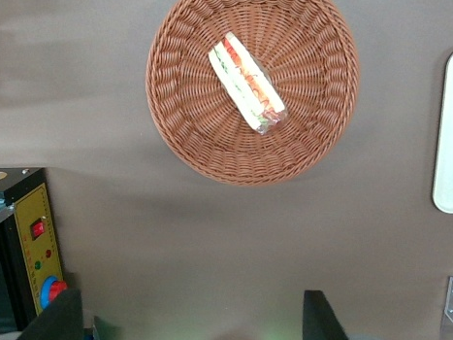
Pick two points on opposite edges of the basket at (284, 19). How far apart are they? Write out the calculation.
Real size ≈ 29.0 cm
Edge pixels: (146, 76), (358, 76)
Size in pixels = 358 − 146 = 212 px
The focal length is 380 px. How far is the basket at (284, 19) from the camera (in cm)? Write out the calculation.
Distance = focal length × real size ÷ size in pixels = 380 × 29.0 ÷ 212 = 52.0 cm
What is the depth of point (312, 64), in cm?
54.6
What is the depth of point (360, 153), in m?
0.600
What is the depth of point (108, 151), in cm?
61.6
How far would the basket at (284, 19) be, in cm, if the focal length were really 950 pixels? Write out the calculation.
Distance = focal length × real size ÷ size in pixels = 950 × 29.0 ÷ 212 = 130.0 cm
